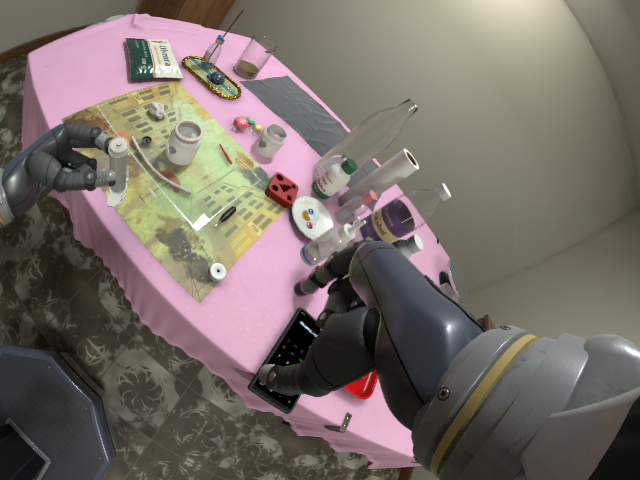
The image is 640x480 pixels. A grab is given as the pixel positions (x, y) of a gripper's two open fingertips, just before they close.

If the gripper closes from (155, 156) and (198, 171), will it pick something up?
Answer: No

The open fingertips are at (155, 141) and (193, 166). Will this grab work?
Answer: No

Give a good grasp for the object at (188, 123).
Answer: [[164, 135], [204, 149]]

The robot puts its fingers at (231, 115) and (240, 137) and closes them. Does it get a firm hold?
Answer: Yes

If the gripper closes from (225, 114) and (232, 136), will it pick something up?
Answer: No

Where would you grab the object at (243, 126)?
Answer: [[229, 121], [249, 130]]

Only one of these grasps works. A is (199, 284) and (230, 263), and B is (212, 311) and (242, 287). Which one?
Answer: A

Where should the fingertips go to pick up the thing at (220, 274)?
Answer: [[203, 261], [227, 285]]

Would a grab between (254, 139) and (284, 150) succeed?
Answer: Yes

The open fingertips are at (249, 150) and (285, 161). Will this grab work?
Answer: No

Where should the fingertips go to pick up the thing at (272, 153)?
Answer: [[252, 138], [286, 150]]

